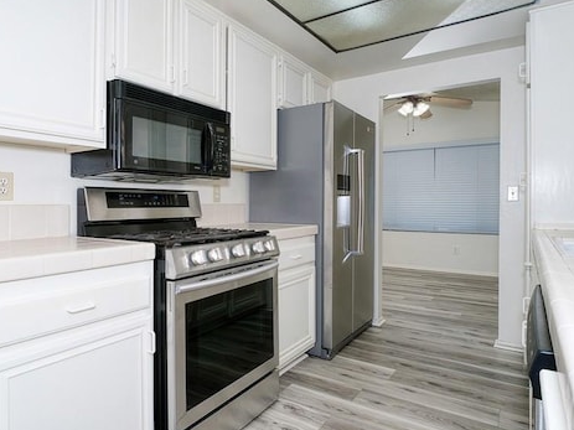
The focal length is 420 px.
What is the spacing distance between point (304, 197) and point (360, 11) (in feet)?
3.85

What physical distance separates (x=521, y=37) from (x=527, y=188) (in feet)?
3.46

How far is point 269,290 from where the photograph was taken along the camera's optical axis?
2.21 metres

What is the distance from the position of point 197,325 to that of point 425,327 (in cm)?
262

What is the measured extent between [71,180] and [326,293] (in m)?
1.76

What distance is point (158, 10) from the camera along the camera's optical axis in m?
2.01

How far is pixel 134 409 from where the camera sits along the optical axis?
151cm

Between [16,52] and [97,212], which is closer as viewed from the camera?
[16,52]

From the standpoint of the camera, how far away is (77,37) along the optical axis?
5.41 feet

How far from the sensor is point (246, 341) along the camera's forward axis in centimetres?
201

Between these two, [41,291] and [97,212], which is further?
[97,212]

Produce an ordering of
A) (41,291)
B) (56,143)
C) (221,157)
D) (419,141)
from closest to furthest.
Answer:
1. (41,291)
2. (56,143)
3. (221,157)
4. (419,141)

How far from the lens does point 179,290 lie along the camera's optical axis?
1605mm

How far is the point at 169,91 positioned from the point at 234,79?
1.96 ft

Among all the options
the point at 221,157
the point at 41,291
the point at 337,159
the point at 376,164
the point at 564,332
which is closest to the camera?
the point at 564,332

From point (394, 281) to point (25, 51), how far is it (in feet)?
17.1

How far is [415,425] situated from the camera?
2061 millimetres

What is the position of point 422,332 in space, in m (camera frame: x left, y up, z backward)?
(-1.11, -0.98, -3.59)

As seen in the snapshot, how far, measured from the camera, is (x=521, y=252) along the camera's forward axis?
315 cm

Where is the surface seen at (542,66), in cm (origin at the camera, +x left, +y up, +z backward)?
(-151, 88, -267)

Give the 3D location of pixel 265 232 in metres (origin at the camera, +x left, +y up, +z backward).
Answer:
(0.12, -0.09, -2.24)

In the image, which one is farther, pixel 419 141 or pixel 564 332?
pixel 419 141

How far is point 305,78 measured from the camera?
3377 mm
